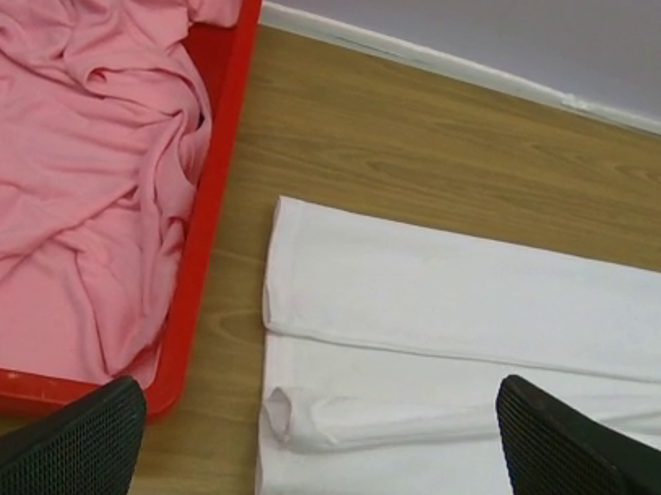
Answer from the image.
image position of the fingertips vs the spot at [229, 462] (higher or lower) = higher
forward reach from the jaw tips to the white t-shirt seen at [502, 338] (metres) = 0.21
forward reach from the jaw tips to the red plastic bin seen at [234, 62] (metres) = 0.32
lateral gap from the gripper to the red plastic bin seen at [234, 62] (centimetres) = 7 to the left
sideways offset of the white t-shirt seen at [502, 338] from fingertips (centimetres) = 12 to the right
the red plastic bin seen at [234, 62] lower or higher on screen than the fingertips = higher
